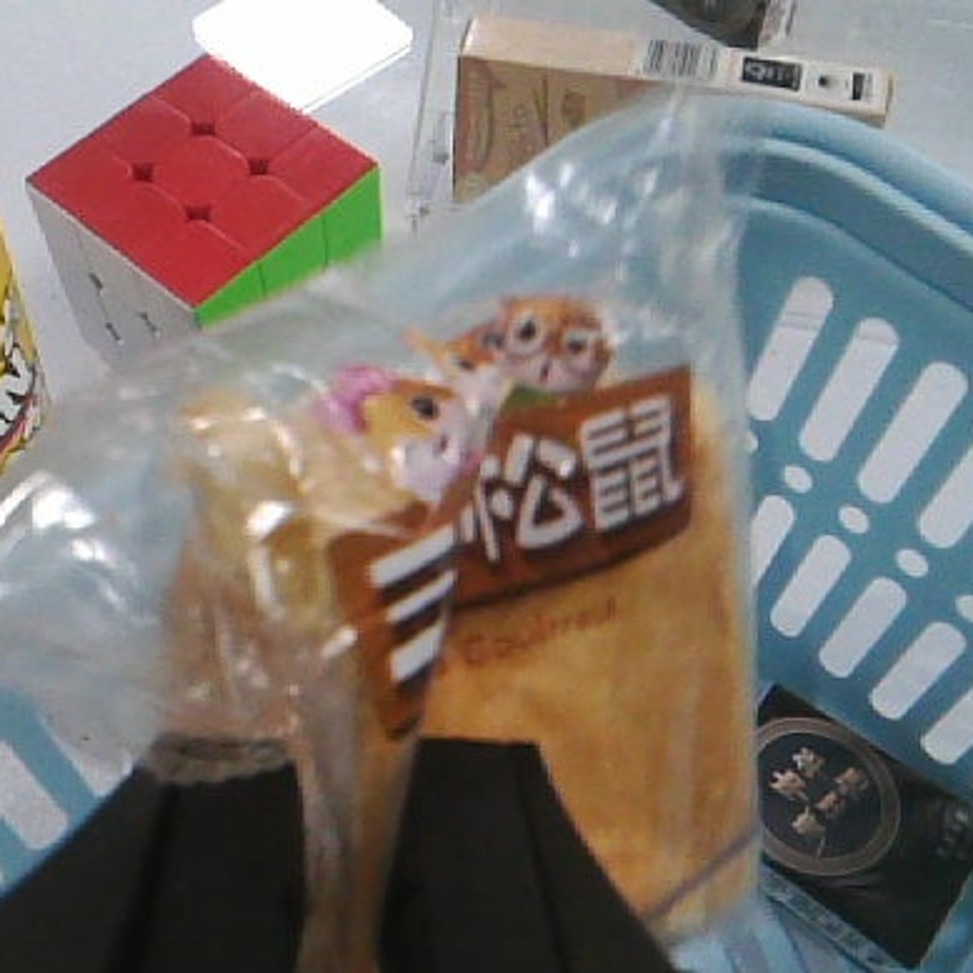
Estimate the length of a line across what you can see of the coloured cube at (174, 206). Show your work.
Real size ≈ 11.0 cm
Edges: (58, 263), (328, 131)
Apparent size = √((328 − 58)² + (263 − 131)²) = 301 px
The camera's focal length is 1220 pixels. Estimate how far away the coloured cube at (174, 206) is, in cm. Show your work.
Depth = focal length × real size / apparent size = 1220 × 11.0 / 301 = 44.6 cm
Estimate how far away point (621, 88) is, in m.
0.45
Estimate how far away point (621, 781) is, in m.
0.14
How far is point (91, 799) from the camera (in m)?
0.29
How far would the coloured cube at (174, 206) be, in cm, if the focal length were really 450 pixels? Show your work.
Depth = focal length × real size / apparent size = 450 × 11.0 / 301 = 16.4 cm
